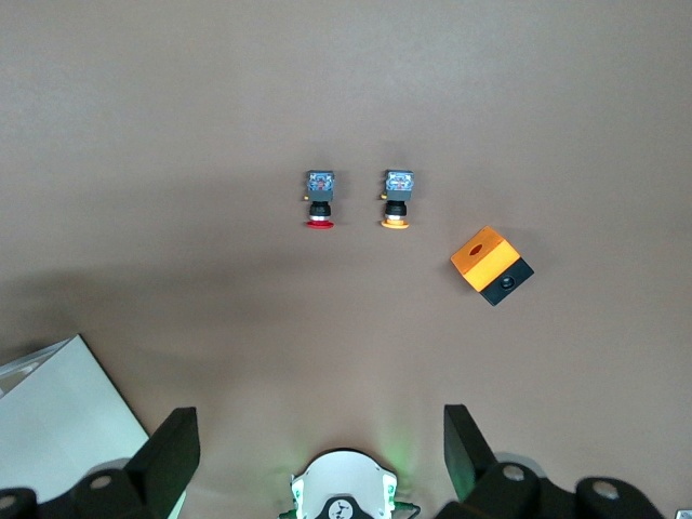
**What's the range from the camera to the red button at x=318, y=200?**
Close to 56.1 cm.

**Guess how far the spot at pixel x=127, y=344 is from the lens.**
About 66.1 cm.

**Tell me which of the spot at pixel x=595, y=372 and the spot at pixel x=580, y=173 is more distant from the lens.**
The spot at pixel x=595, y=372 is further away.

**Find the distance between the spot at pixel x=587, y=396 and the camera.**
About 70.1 cm.

